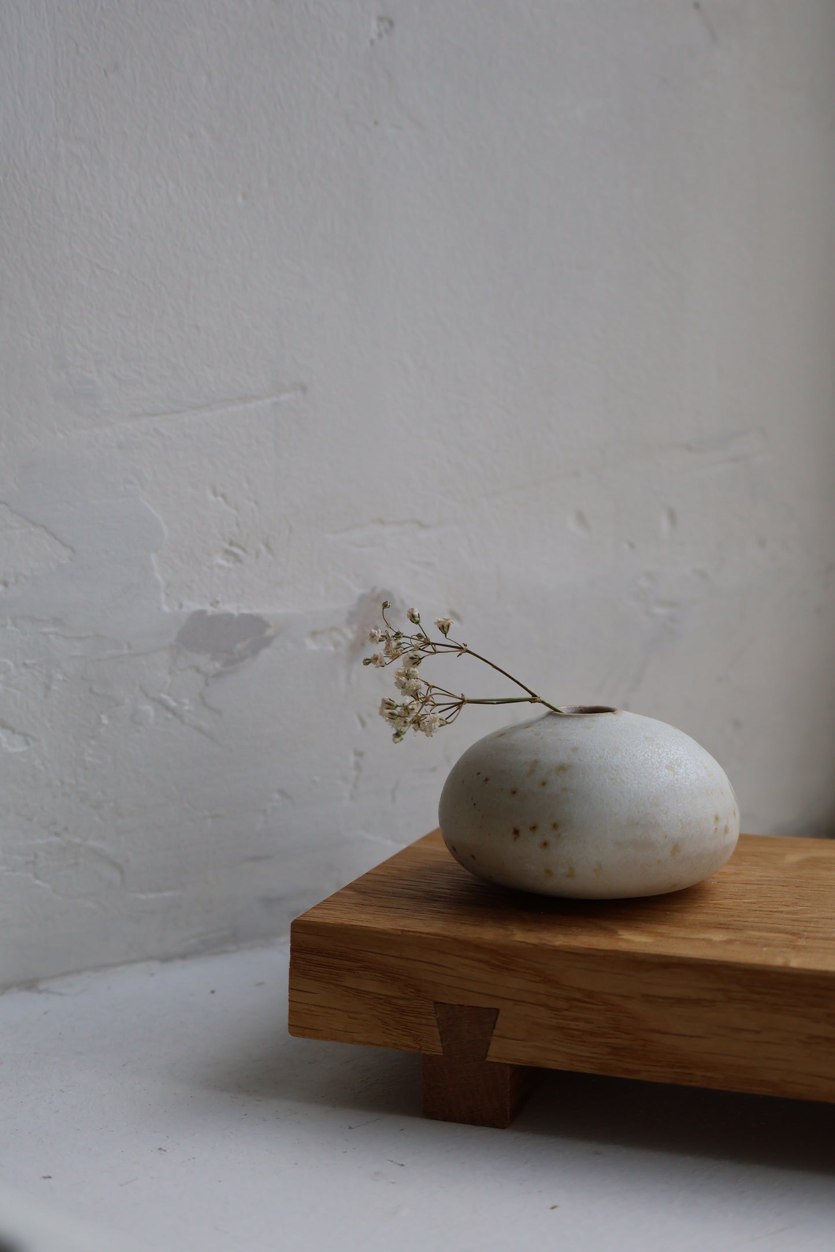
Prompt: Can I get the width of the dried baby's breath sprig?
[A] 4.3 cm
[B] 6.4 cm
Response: [A] 4.3 cm

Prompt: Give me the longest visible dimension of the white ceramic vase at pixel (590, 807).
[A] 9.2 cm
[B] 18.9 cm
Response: [A] 9.2 cm

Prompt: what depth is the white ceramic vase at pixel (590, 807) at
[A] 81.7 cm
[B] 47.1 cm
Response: [B] 47.1 cm

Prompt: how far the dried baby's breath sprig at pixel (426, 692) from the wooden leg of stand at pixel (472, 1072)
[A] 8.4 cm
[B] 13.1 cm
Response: [B] 13.1 cm

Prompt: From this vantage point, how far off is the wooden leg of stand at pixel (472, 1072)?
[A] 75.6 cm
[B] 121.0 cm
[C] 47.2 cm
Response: [C] 47.2 cm

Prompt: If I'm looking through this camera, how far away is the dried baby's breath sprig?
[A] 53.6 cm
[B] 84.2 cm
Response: [A] 53.6 cm

